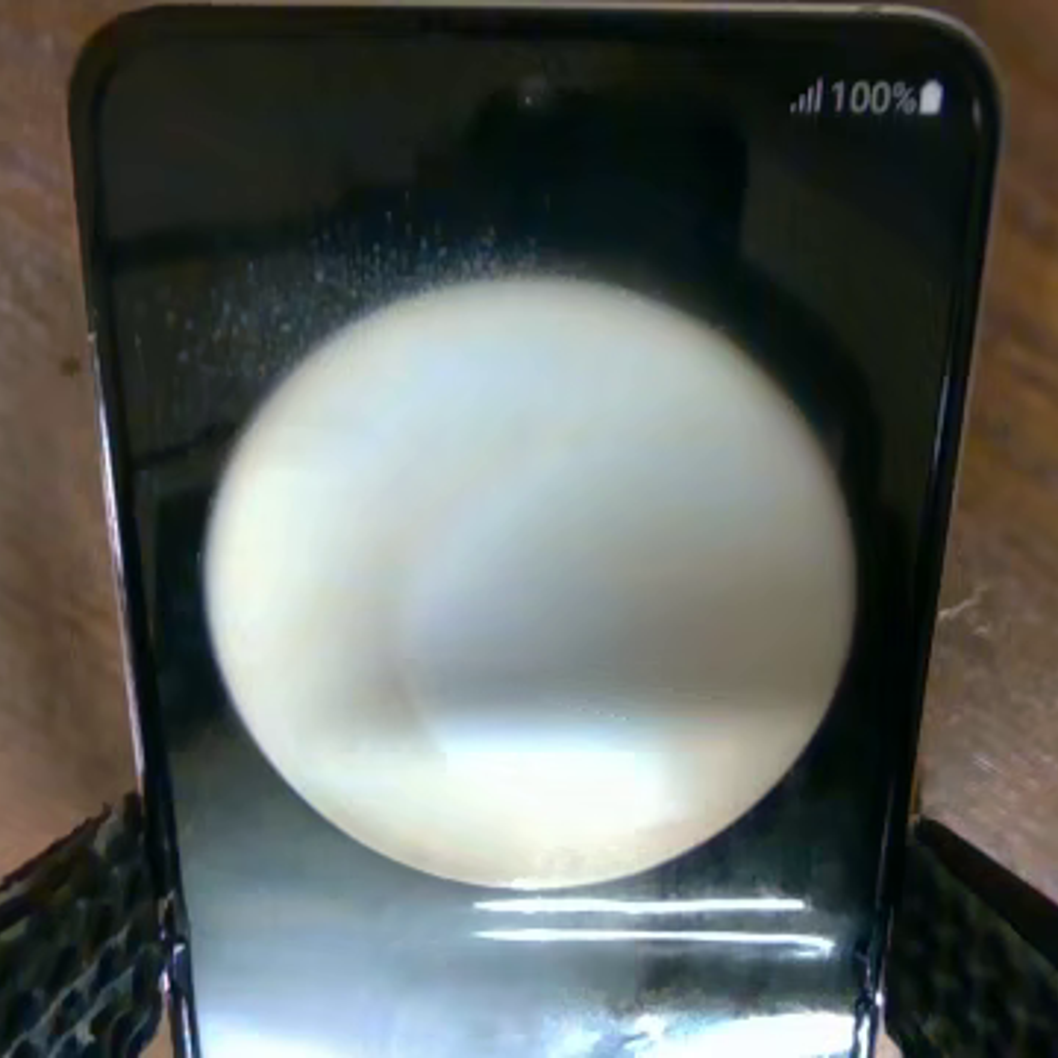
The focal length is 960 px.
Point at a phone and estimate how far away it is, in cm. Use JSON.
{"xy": [536, 254], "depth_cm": 8.4}
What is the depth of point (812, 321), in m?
0.086
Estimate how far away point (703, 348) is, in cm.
8.5
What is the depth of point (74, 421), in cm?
9.8
